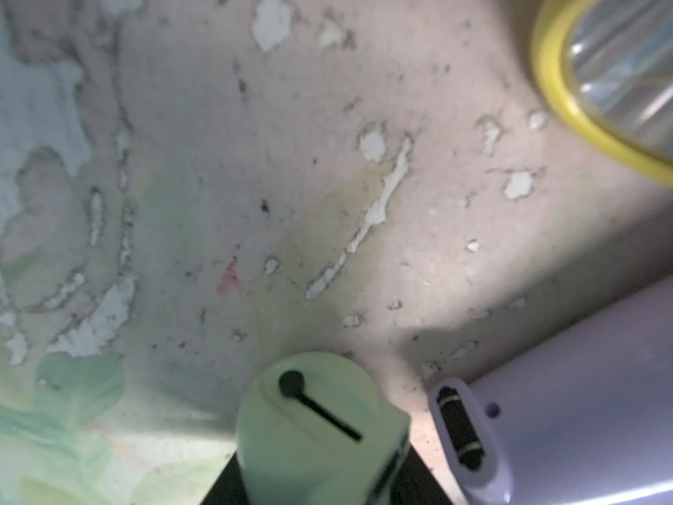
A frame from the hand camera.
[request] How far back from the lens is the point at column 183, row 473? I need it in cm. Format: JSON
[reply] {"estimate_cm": 9.6}
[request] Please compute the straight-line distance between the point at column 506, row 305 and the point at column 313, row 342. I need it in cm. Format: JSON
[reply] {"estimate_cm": 5.3}
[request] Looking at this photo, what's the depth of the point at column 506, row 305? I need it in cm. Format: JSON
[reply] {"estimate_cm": 7.7}
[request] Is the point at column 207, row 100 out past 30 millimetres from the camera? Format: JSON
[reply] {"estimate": true}
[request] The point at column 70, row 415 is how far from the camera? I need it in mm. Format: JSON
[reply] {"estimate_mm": 80}
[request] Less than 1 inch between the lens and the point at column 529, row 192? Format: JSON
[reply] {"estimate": false}
